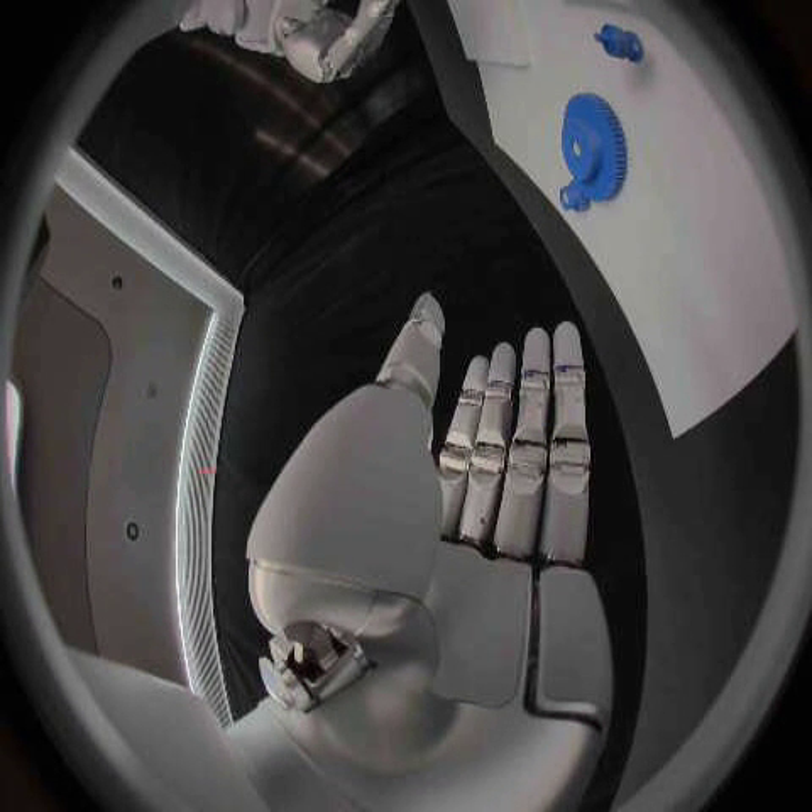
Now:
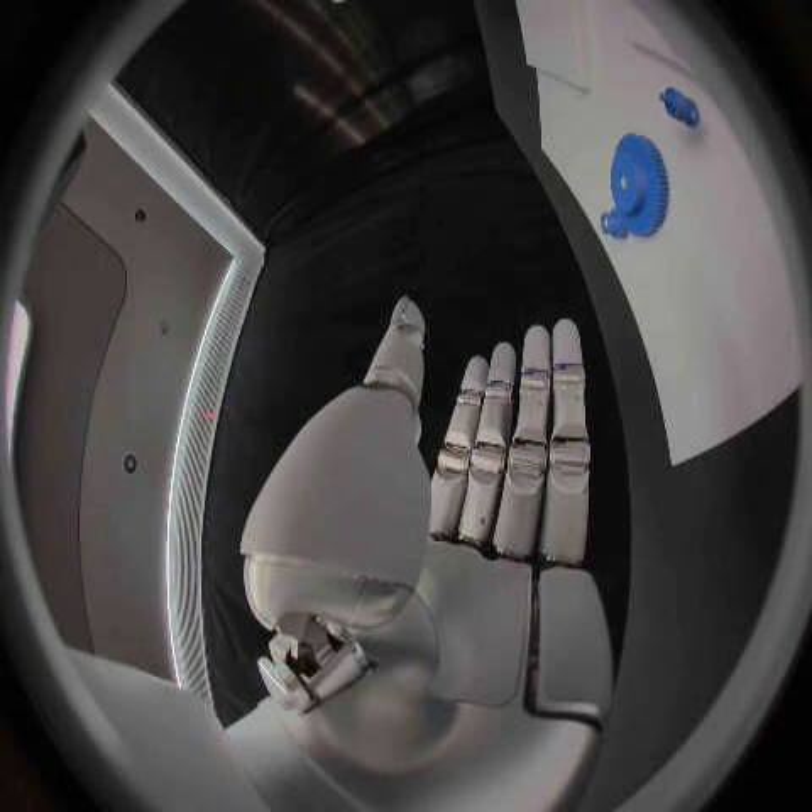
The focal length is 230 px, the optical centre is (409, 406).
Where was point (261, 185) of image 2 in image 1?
[233, 234]
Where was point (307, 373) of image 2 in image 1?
[296, 413]
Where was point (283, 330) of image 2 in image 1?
[269, 375]
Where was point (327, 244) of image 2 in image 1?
[303, 282]
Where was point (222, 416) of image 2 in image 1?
[219, 471]
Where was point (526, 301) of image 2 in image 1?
[504, 300]
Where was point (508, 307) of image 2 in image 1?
[486, 309]
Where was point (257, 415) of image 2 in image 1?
[253, 463]
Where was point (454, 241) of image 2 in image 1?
[425, 255]
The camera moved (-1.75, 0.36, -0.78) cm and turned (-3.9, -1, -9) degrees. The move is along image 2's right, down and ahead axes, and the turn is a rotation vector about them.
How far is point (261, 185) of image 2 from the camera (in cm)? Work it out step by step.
In image 1: (233, 234)
Lens distortion: too large to triangulate
Depth by eye: about 114.6 cm
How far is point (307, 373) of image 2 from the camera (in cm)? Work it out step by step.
In image 1: (296, 413)
Lens distortion: small
Corrected for the turn = (296, 413) rotated by (3.9, 1, 9) degrees = (302, 380)
Parallax in y = 380 - 373 = 7 px, too small to triangulate
Depth by eye: about 93.8 cm
